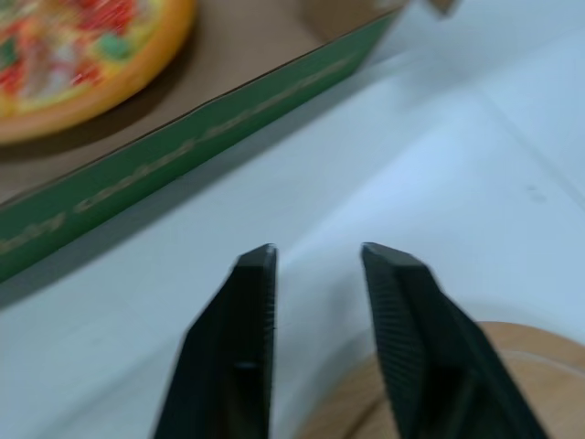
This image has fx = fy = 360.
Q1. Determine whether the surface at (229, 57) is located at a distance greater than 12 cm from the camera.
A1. Yes.

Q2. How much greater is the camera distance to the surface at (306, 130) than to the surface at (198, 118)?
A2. 5.1 cm more distance.

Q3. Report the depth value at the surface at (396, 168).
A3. I'd say 18.0 cm.

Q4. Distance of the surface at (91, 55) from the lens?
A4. Close to 15.4 cm.

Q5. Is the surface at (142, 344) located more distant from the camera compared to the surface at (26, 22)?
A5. No.

